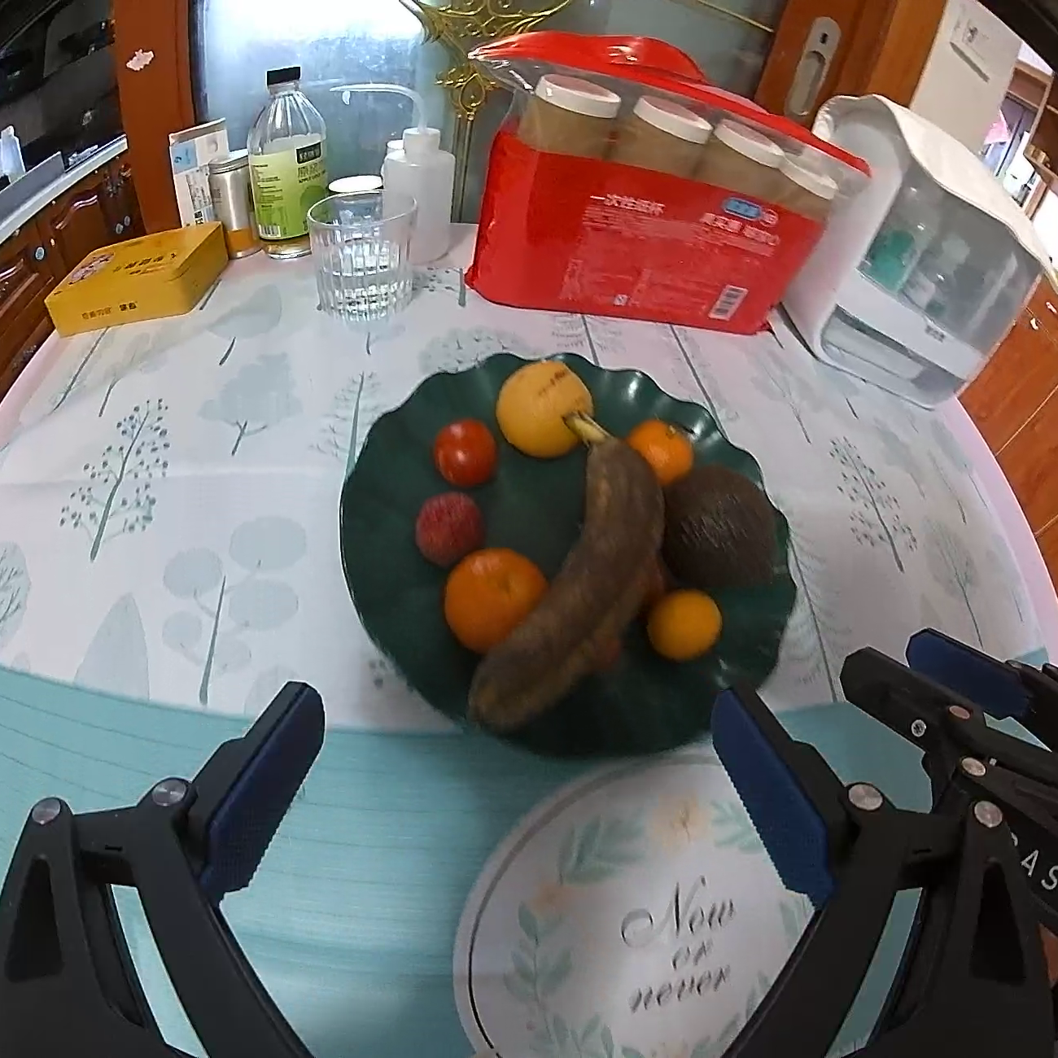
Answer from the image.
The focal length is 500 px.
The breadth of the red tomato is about 33 millimeters.
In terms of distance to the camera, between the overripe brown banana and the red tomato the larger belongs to the red tomato.
